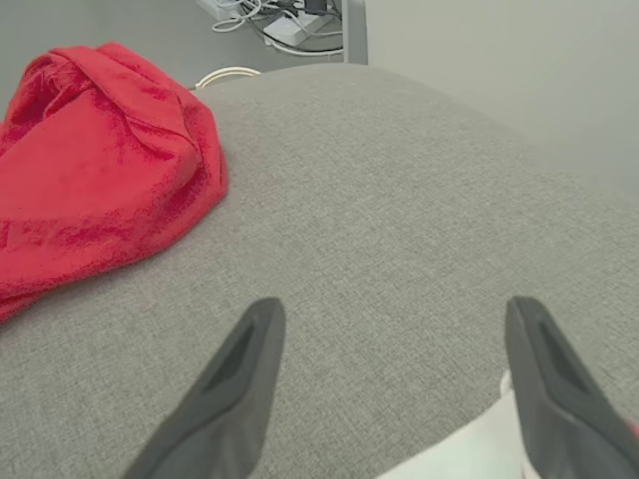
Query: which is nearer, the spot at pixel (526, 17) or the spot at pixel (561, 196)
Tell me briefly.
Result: Closer: the spot at pixel (561, 196)
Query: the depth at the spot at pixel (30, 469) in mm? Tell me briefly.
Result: I'd estimate 193 millimetres.
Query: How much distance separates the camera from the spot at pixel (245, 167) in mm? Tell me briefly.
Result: The camera is 337 millimetres from the spot at pixel (245, 167).
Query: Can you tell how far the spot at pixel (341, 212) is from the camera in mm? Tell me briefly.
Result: Maybe 293 millimetres.
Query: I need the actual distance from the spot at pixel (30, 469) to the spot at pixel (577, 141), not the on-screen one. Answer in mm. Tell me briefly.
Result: I'd say 661 millimetres.
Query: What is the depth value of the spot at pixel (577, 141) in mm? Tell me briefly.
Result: The spot at pixel (577, 141) sits about 668 millimetres away.
